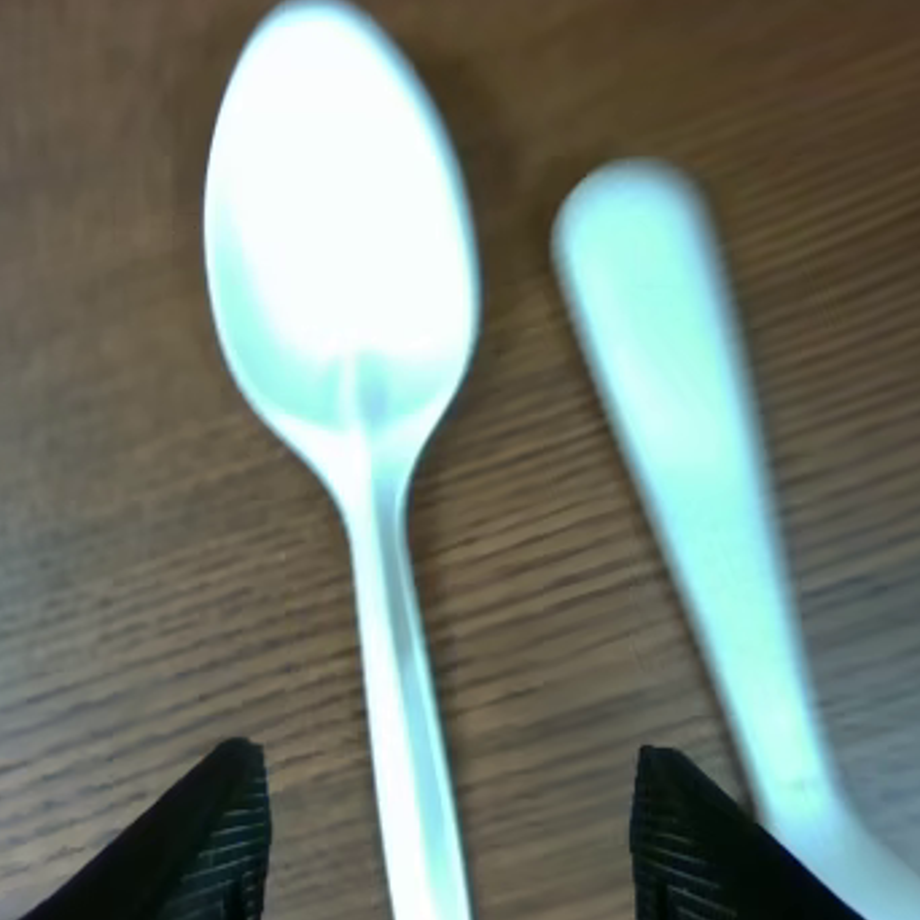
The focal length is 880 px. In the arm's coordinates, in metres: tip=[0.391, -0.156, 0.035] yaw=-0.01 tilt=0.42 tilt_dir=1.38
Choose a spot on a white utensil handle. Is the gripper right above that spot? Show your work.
White utensil handle: pixel (412, 778)
Spot straight below the gripper: (427, 681)
Offset right in the image ~ -0.002 m
Offset up in the image ~ -0.015 m
Image right, in the arm's axes = (cos(yaw), sin(yaw)) = (cos(-0.01), sin(-0.01)) = (1.000, -0.010)
Image up, in the arm's axes = (-sin(yaw), cos(yaw)) = (0.010, 1.000)
Move = offset right * image right + offset up * image up = -0.002 * (1.000, -0.010) + (-0.015) * (0.010, 1.000) = (-0.002, -0.015) m
Target = tip + move = (0.391, -0.156) + (-0.002, -0.015) = (0.389, -0.171) m
Length of the move = sqrt((-0.002)**2 + (-0.015)**2) = 0.015 m
Lined up (within 0.02 m)? 0.015 < 0.02, so yes
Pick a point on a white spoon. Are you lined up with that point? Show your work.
White spoon: pixel (633, 238)
Spot straight below the gripper: (427, 681)
Offset right in the image ~ 0.029 m
Offset up in the image ~ 0.068 m
Image right, in the arm's axes = (cos(yaw), sin(yaw)) = (cos(-0.01), sin(-0.01)) = (1.000, -0.010)
Image up, in the arm's axes = (-sin(yaw), cos(yaw)) = (0.010, 1.000)
Move = offset right * image right + offset up * image up = 0.029 * (1.000, -0.010) + 0.068 * (0.010, 1.000) = (0.030, 0.068) m
Target = tip + move = (0.391, -0.156) + (0.030, 0.068) = (0.421, -0.088) m
Length of the move = sqrt(0.030**2 + 0.068**2) = 0.074 m
Lined up (within 0.02 m)? 0.074 >= 0.02, so no
